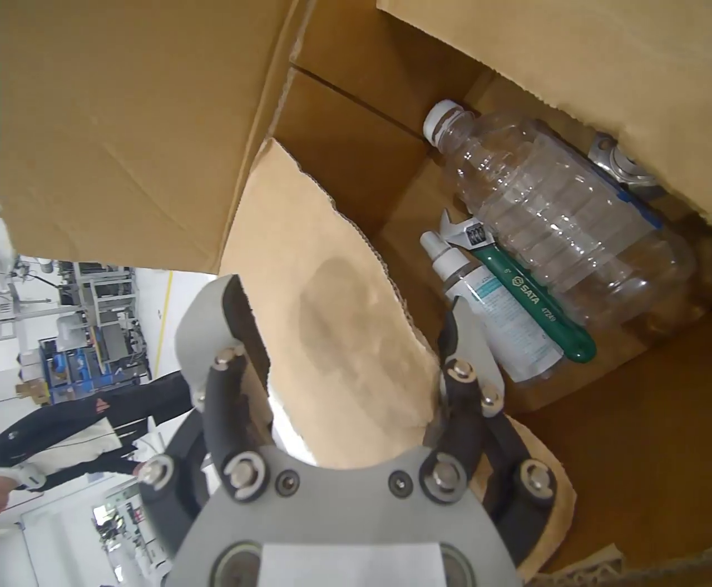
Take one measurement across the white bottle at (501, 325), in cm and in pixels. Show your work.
Real size ≈ 13.7 cm
Opposite edges: (421, 237), (547, 376)
Apparent size = √((547 − 421)² + (376 − 237)²) = 188 px
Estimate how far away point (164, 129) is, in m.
0.126
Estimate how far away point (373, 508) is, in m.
0.053
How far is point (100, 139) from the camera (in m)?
0.118
